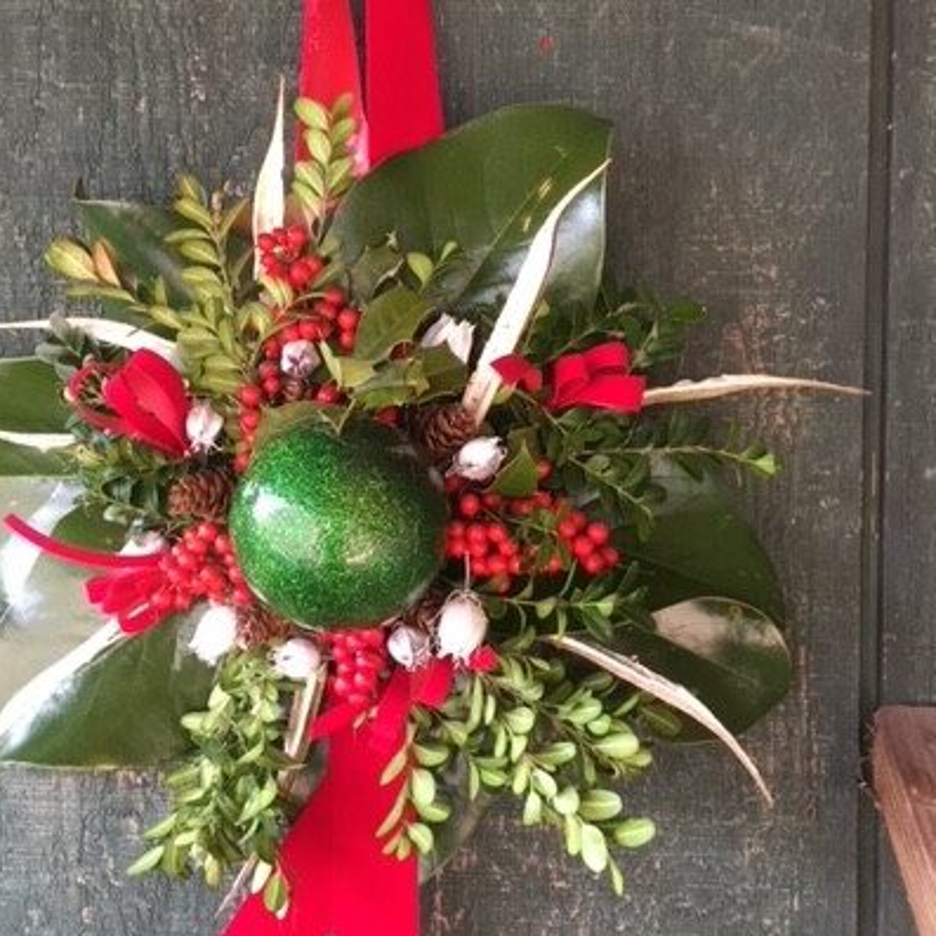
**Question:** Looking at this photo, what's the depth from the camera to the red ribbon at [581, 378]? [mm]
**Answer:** 763 millimetres

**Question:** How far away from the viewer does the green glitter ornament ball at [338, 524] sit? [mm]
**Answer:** 712 millimetres

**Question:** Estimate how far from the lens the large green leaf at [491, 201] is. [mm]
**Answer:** 818 millimetres

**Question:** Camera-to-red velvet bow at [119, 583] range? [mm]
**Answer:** 780 millimetres

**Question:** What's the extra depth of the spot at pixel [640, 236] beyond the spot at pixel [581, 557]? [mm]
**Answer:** 115 millimetres

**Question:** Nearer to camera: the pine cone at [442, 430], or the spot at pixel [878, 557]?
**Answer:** The pine cone at [442, 430]

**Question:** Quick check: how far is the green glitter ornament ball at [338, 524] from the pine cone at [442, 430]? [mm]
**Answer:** 73 millimetres

